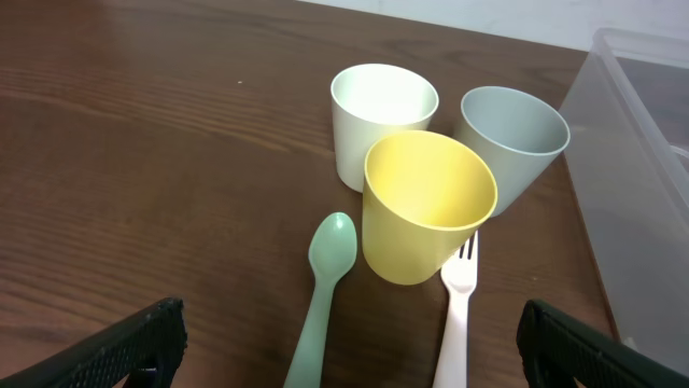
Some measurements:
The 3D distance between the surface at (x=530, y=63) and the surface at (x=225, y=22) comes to 433 millimeters.
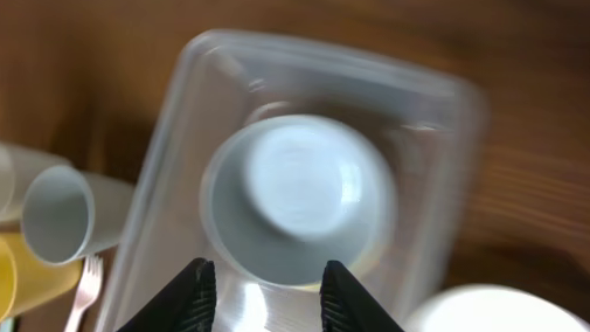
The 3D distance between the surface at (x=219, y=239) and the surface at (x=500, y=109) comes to 221 millimeters.
